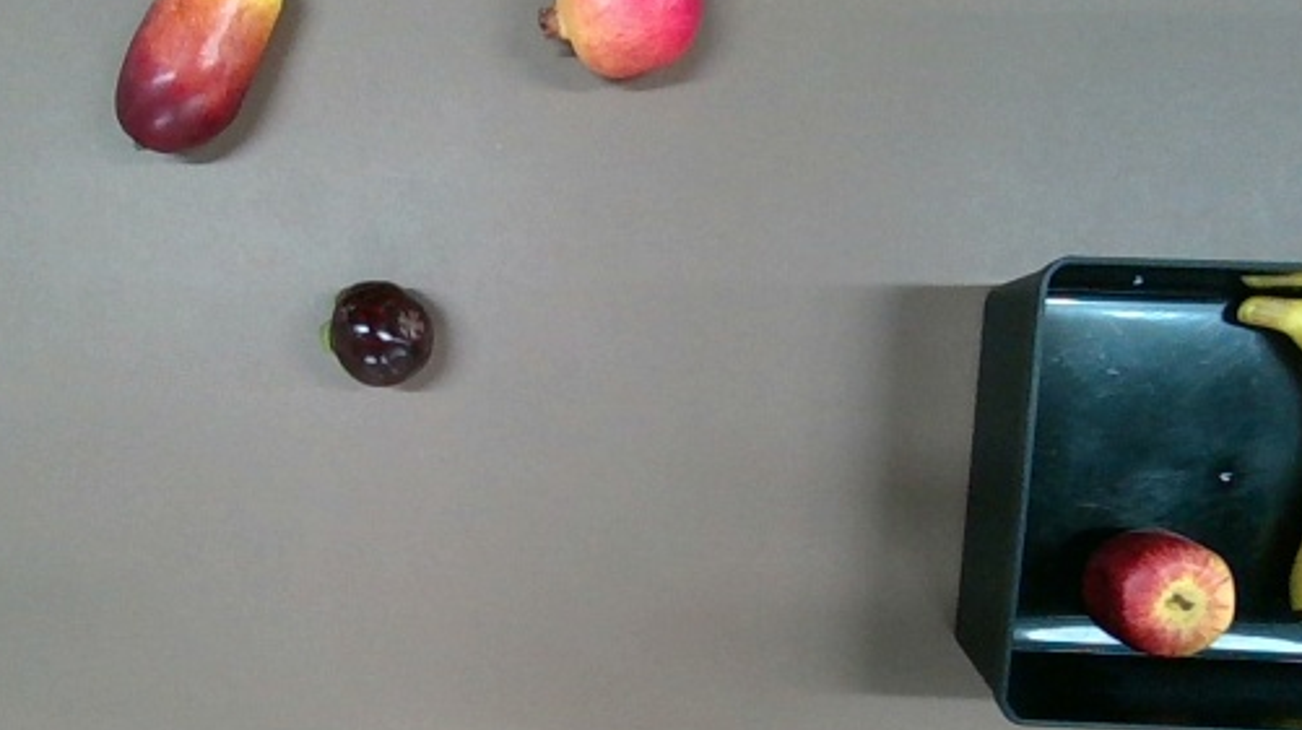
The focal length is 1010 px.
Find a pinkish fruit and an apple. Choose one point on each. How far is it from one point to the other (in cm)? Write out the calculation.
Pinkish fruit: at (627, 11), depth ≈ 51.9 cm
Apple: at (1157, 591), depth ≈ 54.2 cm
Offset in the image plane ≈ 41.9 cm
Depth offset = 54.2 - 51.9 = 2.3 cm
Total distance = √(offset in the image plane² + depth offset²) = √(41.9² + 2.3²) = 42.0 cm
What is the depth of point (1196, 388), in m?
0.59
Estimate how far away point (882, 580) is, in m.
0.62
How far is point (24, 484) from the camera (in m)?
0.65
